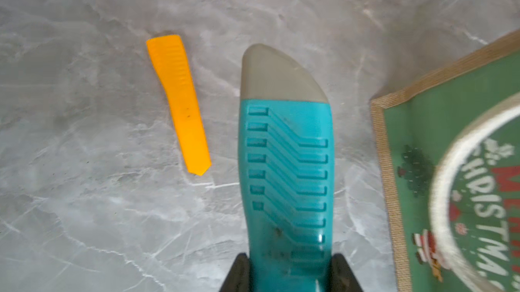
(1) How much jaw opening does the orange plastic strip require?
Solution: 2.8cm
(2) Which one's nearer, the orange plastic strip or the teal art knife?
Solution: the teal art knife
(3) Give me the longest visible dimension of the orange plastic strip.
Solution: 13.7cm
